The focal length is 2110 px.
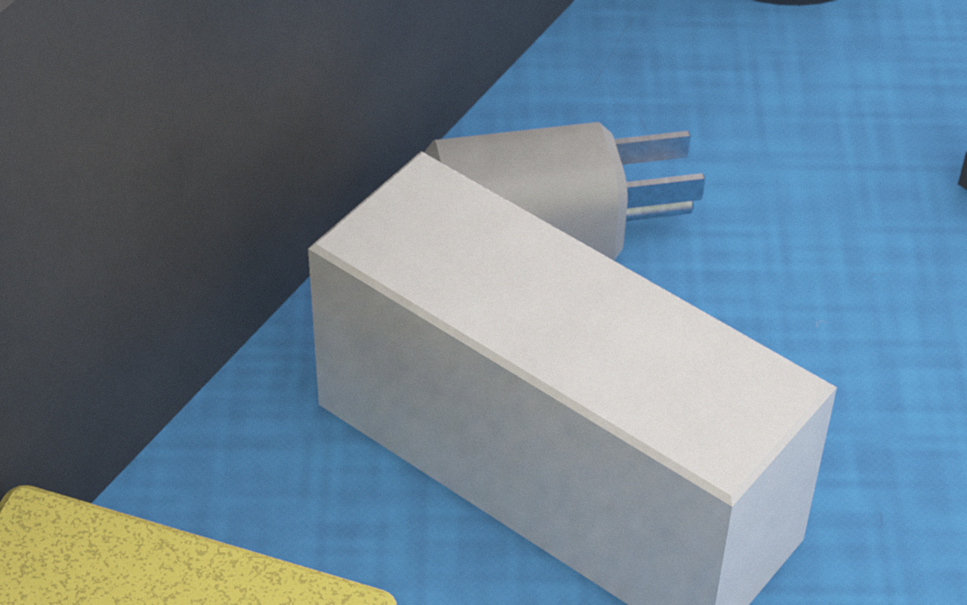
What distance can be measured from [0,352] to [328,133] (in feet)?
0.310

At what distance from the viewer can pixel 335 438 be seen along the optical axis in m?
0.413

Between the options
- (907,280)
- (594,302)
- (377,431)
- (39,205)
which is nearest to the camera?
(39,205)

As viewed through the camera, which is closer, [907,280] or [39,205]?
[39,205]

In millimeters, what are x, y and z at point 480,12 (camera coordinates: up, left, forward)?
(63, 1, 459)

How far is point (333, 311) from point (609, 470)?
6.3 cm

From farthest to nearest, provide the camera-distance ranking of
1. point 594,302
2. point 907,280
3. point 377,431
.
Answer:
point 907,280 → point 377,431 → point 594,302

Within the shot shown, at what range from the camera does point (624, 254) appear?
0.447 m

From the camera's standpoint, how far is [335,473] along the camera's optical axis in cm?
40.7

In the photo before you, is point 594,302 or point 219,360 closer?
point 594,302

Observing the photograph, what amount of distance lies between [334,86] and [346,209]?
0.036 m

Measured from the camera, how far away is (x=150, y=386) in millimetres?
402

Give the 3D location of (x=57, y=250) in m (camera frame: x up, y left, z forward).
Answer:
(0.009, 0.071, 0.354)

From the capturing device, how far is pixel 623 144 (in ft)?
1.440

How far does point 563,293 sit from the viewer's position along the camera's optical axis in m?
0.376

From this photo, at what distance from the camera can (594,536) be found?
38.0 centimetres

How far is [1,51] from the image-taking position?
0.318 m

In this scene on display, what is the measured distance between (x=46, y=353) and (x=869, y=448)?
0.524 feet

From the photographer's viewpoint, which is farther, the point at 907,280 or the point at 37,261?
the point at 907,280

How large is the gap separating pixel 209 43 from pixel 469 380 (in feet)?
0.245

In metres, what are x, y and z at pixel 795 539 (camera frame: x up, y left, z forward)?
(-0.044, -0.058, 0.392)

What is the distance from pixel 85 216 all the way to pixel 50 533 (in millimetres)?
54

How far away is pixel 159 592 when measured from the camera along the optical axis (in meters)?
0.353
